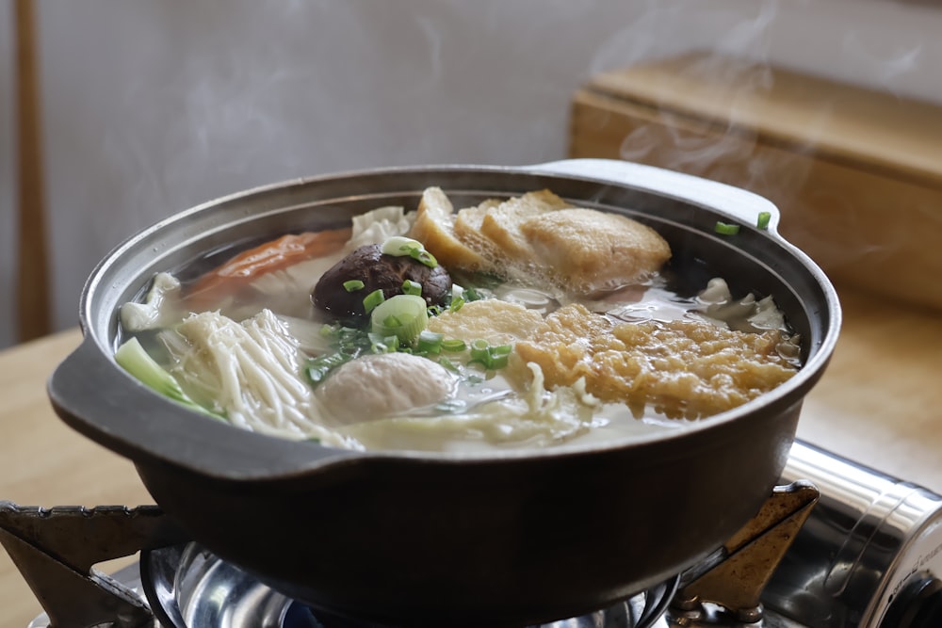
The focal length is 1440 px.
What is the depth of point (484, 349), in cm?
45.8
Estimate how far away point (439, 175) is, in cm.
53.8
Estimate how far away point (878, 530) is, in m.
0.465
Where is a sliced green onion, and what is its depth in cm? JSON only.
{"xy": [400, 317], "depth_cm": 46.9}
